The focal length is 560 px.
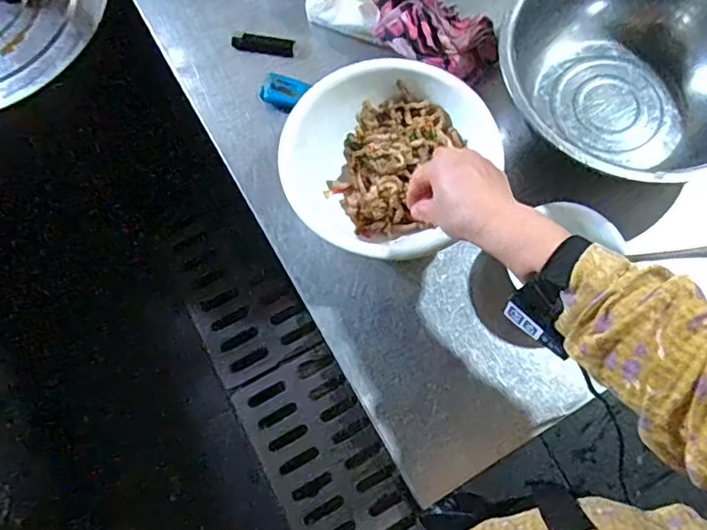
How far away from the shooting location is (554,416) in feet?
1.765

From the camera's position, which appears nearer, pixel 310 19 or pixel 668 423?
pixel 668 423

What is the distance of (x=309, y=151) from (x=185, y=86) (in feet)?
0.666

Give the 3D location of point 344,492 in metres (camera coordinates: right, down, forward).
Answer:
(-0.020, 0.530, 1.297)

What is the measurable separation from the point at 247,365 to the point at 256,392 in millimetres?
69

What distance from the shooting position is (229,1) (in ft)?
2.364

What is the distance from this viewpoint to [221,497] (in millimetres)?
1309

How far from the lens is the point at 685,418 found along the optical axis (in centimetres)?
33.9

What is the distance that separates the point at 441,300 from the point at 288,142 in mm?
226

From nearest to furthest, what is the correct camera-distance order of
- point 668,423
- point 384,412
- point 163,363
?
point 668,423 < point 384,412 < point 163,363

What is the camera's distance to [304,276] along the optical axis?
0.601 meters

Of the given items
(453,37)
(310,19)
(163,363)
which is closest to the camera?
(453,37)

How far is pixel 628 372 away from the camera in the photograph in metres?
0.363

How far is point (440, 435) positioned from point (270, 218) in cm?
29.6

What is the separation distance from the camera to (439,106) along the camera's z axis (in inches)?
23.62

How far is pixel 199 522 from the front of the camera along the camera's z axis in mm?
1293

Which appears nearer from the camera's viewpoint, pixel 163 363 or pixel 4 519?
pixel 4 519

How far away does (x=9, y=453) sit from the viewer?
1.172 m

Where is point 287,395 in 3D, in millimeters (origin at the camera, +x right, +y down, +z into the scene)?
(-158, 317, 1362)

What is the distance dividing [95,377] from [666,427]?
4.048 ft

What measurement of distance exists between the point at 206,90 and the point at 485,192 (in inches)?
15.15

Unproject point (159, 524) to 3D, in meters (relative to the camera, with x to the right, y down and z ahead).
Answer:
(-0.429, 0.577, 1.271)
